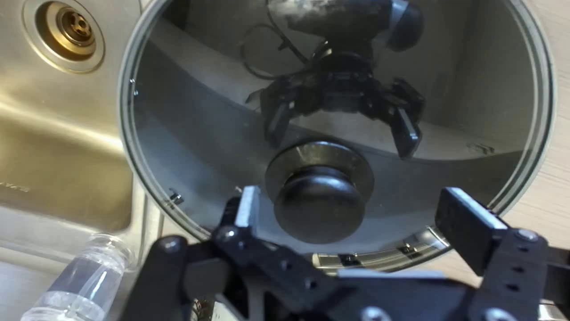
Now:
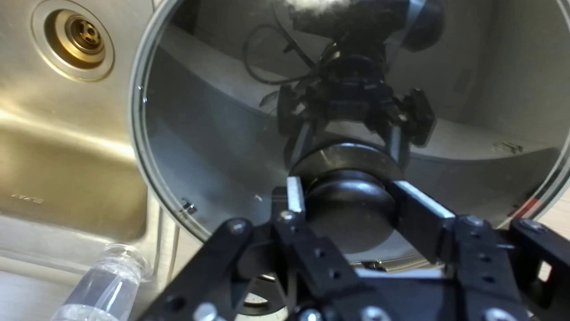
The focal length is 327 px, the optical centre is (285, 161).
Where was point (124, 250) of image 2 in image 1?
[109, 241]
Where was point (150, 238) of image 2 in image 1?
[135, 230]
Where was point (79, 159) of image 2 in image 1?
[68, 150]
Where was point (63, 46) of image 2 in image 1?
[53, 37]
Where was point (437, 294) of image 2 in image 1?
on the gripper
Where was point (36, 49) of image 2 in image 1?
[27, 39]
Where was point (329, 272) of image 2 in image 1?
on the gripper
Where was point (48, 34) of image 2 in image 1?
[39, 25]
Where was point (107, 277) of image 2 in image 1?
[91, 266]
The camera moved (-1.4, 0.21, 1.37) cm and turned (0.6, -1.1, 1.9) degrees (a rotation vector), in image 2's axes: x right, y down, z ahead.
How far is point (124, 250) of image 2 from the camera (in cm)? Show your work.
Same point in image 1: (109, 241)
Lens distortion: small
Corrected for the turn = (109, 241) rotated by (-0.6, 1.1, -1.9) degrees = (119, 249)
Disparity in x = 119 - 124 = -5 px, too small to triangulate
Depth ~ 48.1 cm
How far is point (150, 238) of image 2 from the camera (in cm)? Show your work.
Same point in image 1: (135, 230)
Lens distortion: small
Corrected for the turn = (135, 230) rotated by (-0.6, 1.1, -1.9) degrees = (145, 238)
Disparity in x = 145 - 150 = -5 px, too small to triangulate
Depth ~ 46.2 cm
